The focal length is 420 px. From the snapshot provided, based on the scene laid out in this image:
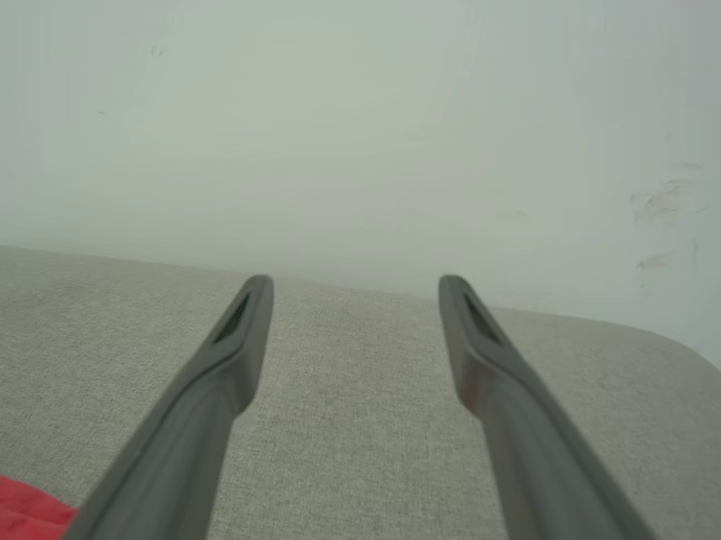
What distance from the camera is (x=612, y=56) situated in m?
0.529

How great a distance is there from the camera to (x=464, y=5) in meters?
0.526

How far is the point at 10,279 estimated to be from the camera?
1.473 ft

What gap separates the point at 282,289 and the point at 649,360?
1.280ft

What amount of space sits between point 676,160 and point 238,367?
68.7 cm

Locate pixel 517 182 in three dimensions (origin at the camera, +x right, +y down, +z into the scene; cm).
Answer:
(22.5, -12.6, 60.4)

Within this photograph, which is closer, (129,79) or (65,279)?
(65,279)

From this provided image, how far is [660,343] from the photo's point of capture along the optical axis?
47.5 centimetres

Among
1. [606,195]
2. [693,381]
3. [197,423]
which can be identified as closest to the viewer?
[197,423]

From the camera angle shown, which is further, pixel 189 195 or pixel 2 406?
pixel 189 195

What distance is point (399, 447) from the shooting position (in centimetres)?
28.2

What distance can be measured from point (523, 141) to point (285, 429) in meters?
0.497

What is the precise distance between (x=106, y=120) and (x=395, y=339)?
58.0cm

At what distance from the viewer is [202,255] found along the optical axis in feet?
2.313

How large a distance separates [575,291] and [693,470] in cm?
39.5

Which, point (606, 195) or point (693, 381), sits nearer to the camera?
point (693, 381)

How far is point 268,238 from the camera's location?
2.226 feet

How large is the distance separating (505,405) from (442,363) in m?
0.307

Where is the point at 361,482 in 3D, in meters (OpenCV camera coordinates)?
(0.000, 0.129, 0.256)

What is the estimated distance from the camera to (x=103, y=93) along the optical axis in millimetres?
623

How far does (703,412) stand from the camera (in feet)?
1.164

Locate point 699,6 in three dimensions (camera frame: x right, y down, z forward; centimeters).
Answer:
(41.3, -32.1, 49.5)

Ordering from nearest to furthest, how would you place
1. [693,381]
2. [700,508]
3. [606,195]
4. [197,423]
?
1. [197,423]
2. [700,508]
3. [693,381]
4. [606,195]
